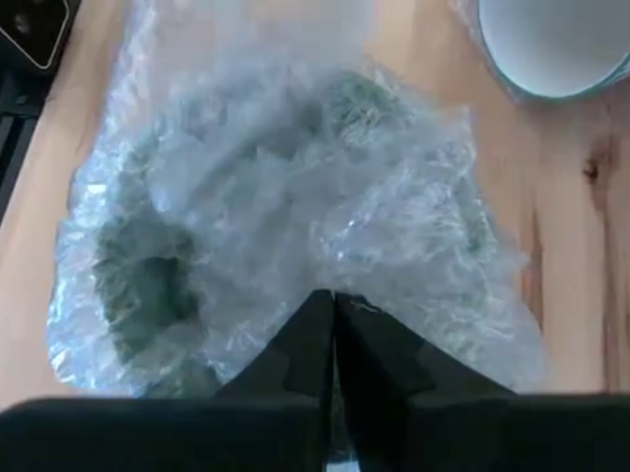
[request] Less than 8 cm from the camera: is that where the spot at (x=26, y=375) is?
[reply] No
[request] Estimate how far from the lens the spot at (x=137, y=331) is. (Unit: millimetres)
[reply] 105 mm or so.
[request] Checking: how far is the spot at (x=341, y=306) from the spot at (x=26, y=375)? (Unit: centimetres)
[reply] I get 16.5 cm.
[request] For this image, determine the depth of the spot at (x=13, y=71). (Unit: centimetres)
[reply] Looks like 19.9 cm.
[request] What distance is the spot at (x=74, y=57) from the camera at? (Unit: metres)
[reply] 0.221 m, roughly.
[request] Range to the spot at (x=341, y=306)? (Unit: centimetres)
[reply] About 9.0 cm from the camera.
